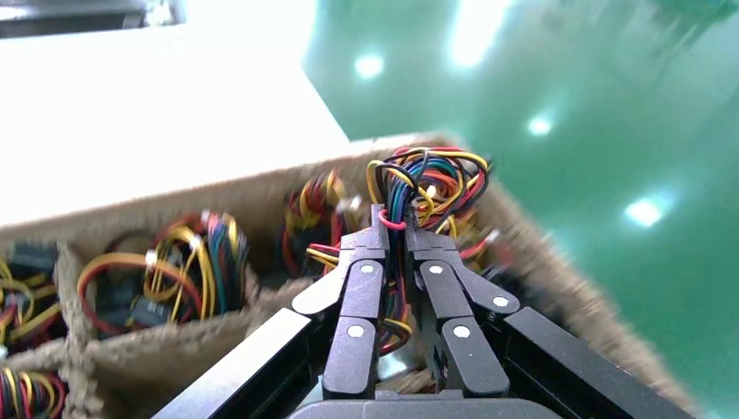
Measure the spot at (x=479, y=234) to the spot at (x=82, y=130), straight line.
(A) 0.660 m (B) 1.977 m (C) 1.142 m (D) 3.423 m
A
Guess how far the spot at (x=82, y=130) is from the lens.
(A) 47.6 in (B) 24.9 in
B
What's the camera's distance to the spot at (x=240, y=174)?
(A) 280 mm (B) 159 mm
A
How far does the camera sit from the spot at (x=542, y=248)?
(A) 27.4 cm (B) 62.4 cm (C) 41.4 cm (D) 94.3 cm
A
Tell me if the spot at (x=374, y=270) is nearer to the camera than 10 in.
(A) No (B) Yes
B
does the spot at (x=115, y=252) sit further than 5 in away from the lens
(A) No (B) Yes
B
